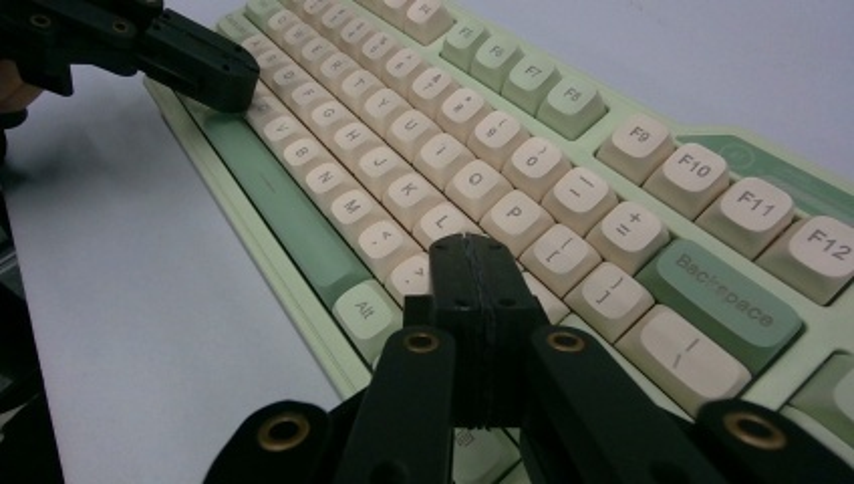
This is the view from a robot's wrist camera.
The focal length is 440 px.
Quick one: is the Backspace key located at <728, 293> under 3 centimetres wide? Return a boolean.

True

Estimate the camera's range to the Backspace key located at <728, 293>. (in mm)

Roughly 112 millimetres from the viewpoint.

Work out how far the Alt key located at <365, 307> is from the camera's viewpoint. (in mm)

It's about 135 millimetres away.

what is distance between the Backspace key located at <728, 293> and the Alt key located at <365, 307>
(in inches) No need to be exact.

That's roughly 4 inches.

